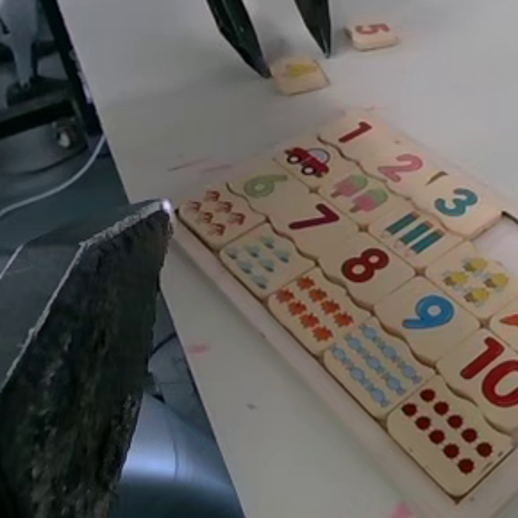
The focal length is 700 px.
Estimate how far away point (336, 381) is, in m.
0.254
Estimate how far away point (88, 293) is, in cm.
7.3
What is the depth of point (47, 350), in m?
0.064
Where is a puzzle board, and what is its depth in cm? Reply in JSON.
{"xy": [461, 334], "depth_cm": 26.3}
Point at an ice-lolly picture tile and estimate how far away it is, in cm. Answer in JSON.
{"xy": [442, 431], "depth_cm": 23.4}
